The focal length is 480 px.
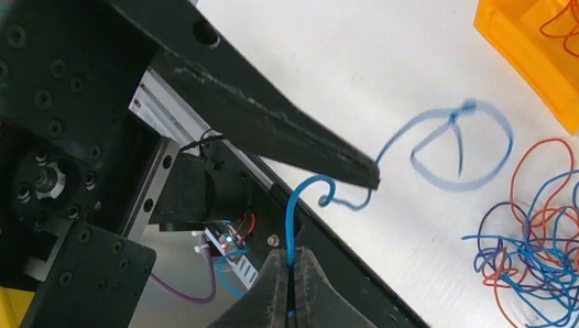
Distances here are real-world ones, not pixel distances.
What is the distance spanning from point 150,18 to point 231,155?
0.47 metres

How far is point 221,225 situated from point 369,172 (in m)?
0.43

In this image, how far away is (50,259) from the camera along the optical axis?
153mm

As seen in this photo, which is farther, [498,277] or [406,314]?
[406,314]

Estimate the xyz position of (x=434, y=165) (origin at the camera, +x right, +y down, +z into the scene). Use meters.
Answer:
(0.130, 0.002, 0.425)

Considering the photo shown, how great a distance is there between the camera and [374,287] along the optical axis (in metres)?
0.45

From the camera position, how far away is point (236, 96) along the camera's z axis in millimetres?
154

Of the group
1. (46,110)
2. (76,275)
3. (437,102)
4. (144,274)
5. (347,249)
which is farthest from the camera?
(347,249)

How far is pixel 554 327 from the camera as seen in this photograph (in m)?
0.34

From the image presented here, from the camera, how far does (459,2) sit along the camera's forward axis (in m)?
0.42

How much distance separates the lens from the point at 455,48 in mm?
422

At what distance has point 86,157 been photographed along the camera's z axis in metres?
0.15

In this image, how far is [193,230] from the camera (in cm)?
58.4

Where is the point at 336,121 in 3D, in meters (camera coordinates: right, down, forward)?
(0.049, -0.044, 0.504)

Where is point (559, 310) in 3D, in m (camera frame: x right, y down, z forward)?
(0.203, 0.110, 0.344)

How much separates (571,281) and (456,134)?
0.15 metres

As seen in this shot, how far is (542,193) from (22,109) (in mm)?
356

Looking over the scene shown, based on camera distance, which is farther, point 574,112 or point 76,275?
point 574,112

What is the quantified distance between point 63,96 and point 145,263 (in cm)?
8.0

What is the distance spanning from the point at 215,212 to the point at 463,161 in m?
0.28

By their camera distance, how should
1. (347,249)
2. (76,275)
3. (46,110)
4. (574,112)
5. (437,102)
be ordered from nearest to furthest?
(46,110), (76,275), (574,112), (437,102), (347,249)

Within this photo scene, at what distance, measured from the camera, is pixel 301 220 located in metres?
0.53

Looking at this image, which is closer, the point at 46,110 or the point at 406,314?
the point at 46,110
